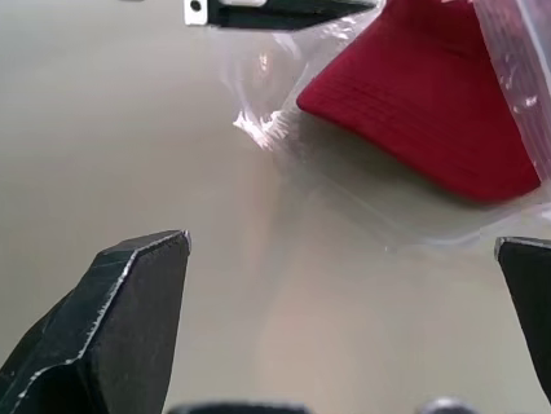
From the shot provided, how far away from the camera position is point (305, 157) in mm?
264

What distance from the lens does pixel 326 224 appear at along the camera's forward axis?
0.230 metres

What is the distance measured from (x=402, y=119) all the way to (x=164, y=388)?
0.642 feet

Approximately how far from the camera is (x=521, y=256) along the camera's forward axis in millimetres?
90

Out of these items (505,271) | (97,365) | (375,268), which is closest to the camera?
(97,365)

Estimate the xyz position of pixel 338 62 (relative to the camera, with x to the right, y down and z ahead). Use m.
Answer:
(0.034, -0.076, 0.271)

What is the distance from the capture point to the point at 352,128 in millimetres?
253

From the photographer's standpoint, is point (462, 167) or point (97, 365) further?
point (462, 167)

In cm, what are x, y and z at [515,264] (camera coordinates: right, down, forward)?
(4.5, 1.1, 9.3)

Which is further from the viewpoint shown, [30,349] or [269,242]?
[269,242]

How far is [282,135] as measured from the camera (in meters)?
0.277

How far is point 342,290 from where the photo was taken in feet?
0.670

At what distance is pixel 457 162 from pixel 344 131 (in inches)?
2.57

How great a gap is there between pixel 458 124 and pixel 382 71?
0.048 metres

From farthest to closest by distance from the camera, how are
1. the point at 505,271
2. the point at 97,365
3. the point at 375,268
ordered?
1. the point at 375,268
2. the point at 505,271
3. the point at 97,365

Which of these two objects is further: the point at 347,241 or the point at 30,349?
the point at 347,241

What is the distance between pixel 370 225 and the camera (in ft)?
0.744

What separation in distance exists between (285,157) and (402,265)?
0.291 ft

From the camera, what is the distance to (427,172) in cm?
23.8

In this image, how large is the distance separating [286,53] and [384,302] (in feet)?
0.609

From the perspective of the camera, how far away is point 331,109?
25.8 centimetres

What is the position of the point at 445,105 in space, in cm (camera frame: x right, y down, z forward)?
(8.2, -4.9, 24.2)

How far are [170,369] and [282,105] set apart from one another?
0.736 ft
